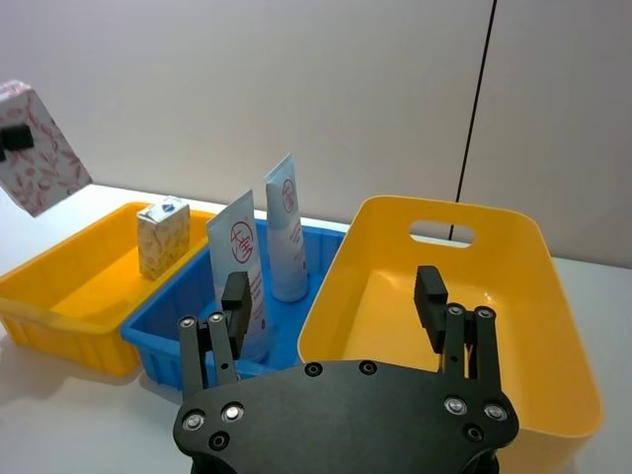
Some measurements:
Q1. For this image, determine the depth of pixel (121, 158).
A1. 707 mm from the camera.

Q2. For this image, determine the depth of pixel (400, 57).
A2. 466 mm from the camera.

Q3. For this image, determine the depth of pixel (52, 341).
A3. 376 mm from the camera.

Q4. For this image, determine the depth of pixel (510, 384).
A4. 346 mm from the camera.

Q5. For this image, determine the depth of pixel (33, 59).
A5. 654 mm from the camera.

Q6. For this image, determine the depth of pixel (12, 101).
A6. 298 mm from the camera.

